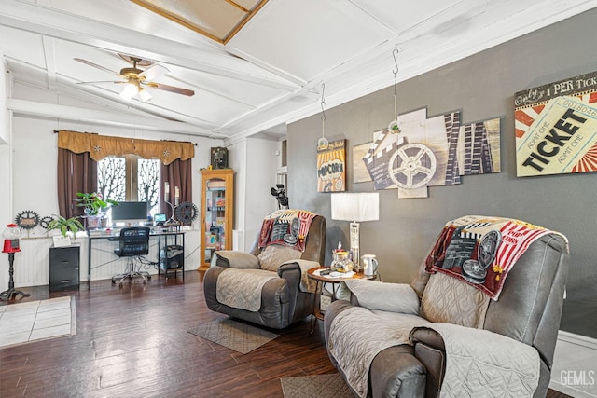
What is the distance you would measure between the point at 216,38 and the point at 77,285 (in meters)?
4.04

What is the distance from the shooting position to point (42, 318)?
11.3 feet

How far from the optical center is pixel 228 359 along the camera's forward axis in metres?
2.53

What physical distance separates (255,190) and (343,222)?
95.4 inches

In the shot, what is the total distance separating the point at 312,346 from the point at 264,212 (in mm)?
3343

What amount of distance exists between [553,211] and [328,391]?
1822 mm

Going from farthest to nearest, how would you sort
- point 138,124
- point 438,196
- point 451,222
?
point 138,124
point 438,196
point 451,222

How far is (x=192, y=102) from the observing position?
4.80 m

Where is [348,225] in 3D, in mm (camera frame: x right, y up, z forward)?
(556, -291, 3658)

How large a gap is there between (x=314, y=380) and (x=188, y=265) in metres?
4.35

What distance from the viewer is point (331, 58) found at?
3.02m

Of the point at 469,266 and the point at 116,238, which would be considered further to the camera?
the point at 116,238

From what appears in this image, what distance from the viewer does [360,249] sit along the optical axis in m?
3.49

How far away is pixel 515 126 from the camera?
2234 millimetres

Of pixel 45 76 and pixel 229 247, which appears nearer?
pixel 45 76

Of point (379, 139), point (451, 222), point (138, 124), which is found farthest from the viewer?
point (138, 124)

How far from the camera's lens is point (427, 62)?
2.81m

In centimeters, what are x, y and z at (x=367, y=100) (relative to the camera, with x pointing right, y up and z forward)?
(73, 103, 343)

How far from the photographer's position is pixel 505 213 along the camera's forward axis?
230 cm

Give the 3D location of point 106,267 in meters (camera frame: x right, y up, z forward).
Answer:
(-3.09, -1.10, 5.30)

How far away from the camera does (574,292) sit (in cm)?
196

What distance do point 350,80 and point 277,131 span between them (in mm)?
2195
